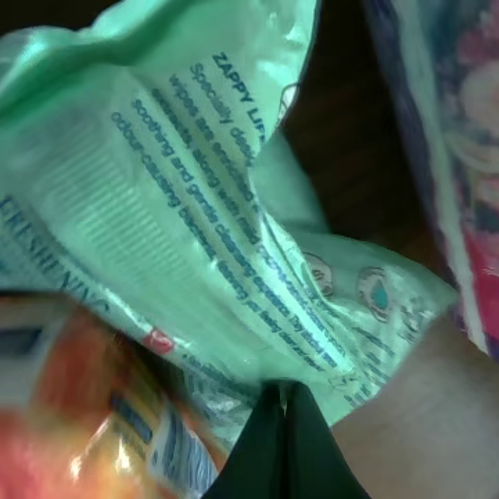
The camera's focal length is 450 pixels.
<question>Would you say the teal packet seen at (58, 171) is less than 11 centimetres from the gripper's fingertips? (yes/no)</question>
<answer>Yes</answer>
